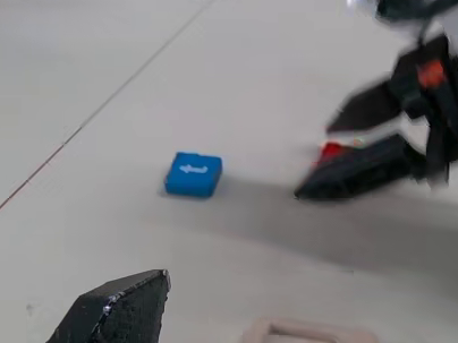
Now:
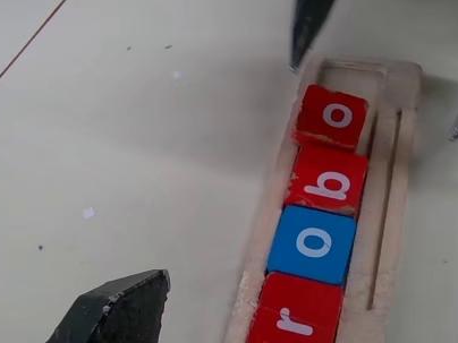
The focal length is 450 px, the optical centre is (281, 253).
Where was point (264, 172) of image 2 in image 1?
out of view
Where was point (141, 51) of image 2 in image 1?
[45, 315]
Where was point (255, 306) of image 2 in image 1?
out of view
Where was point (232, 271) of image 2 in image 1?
out of view
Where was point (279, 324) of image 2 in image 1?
out of view
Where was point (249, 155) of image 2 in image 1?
out of view
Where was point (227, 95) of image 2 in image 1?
out of view
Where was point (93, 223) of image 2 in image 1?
out of view
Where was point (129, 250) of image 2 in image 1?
out of view
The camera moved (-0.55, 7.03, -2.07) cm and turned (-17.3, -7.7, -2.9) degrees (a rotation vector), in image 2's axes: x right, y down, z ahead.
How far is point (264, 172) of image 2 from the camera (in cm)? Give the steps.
Same point in image 1: out of view, so can't triangulate
Depth: about 20.5 cm
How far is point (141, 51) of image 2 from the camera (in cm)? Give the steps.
Same point in image 1: (45, 315)
Lens distortion: small
Corrected for the turn = (45, 315) rotated by (17.3, 7.7, 2.9) degrees = (117, 168)
Parallax in y = 168 - 51 = 117 px
Pixels from centre = 168 - 253 = -85 px
Depth = (focal length * move down - pixels from centre * move ahead) / parallax = (450 * 7.03 - (-85) * (-2.07)) / 117 = (3163.5 - 175.95) / 117 = 2987.55 / 117 = 25.5 cm
